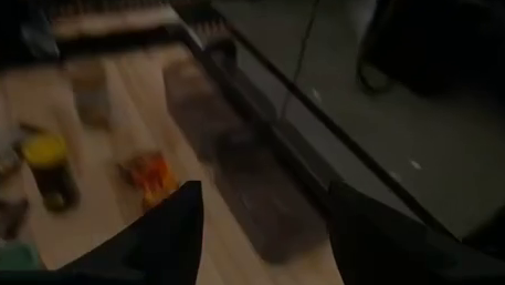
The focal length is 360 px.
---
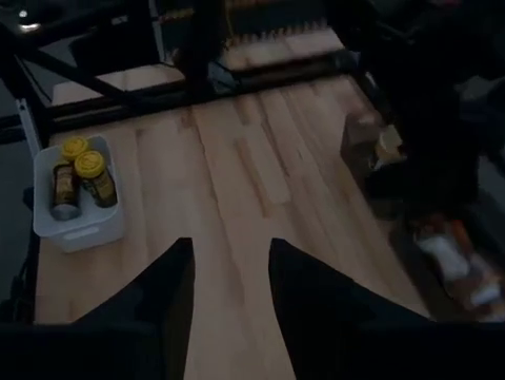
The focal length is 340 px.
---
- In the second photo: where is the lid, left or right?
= left
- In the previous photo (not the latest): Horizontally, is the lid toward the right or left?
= left
